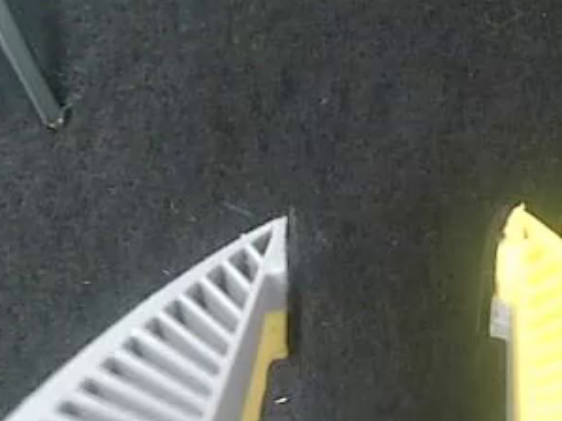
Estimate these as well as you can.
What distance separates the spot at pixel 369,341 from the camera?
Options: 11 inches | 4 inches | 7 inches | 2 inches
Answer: 7 inches
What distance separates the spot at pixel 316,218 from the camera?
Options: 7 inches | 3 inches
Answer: 7 inches
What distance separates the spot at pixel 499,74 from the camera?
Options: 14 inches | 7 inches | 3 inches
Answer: 7 inches
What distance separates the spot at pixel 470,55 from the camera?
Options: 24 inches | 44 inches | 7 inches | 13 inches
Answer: 7 inches
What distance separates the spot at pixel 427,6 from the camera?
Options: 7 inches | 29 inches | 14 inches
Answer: 7 inches
